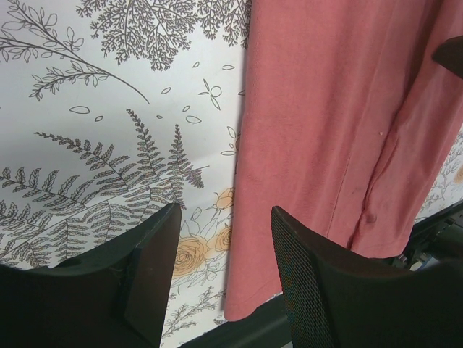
<question>How far are the pincers' tips from the printed rose at pixel 219,242 (meters)?</question>
<answer>About 0.086 m</answer>
<question>How much space is there between your fingertips and the salmon cloth at pixel 352,119 (meters)?</question>
<answer>About 0.138 m</answer>
